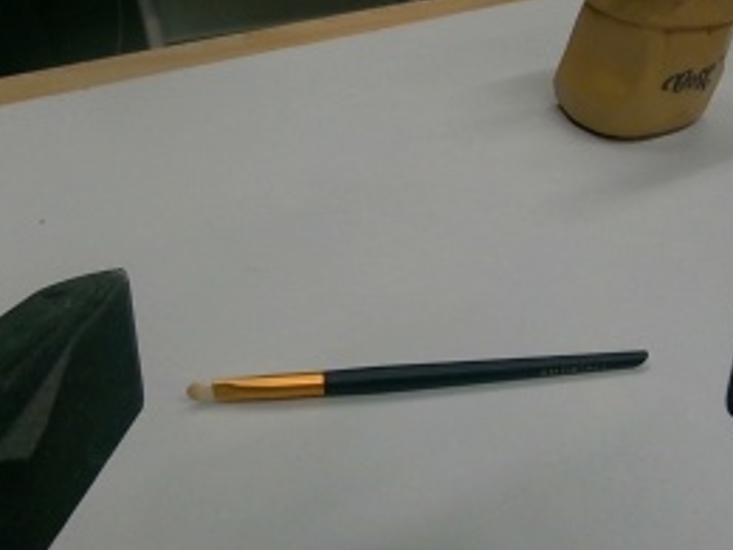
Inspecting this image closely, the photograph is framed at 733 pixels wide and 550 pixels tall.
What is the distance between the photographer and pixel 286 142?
0.323 metres

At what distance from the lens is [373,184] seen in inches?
11.47

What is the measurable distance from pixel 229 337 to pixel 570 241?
0.145 m

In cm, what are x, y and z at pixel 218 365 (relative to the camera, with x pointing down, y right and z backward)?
(3.1, -5.0, -21.0)

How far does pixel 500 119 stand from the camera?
337mm

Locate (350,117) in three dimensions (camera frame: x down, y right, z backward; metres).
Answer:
(-0.089, -0.009, -0.344)

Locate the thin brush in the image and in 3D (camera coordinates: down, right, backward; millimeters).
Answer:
[418, 379], at (34, 17, -200)

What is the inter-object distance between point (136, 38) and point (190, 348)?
159.2 cm

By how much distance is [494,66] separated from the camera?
0.394m

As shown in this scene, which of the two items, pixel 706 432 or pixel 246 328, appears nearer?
pixel 706 432

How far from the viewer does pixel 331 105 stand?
0.354 metres

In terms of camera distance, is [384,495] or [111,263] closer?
[384,495]

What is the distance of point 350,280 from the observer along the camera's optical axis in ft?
0.791

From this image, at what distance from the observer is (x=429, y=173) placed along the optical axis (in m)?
0.298

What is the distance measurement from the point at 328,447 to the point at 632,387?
0.101 metres

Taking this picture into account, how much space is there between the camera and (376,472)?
0.179 m

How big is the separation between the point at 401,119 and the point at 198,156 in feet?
0.366

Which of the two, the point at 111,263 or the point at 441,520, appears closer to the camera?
the point at 441,520
